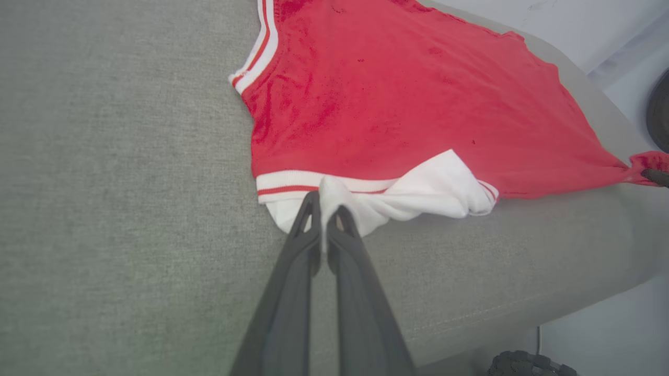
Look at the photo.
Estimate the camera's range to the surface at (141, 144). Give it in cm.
15.2
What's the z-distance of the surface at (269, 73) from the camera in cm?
19.8
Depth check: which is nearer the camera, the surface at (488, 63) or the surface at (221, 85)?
surface at (221, 85)
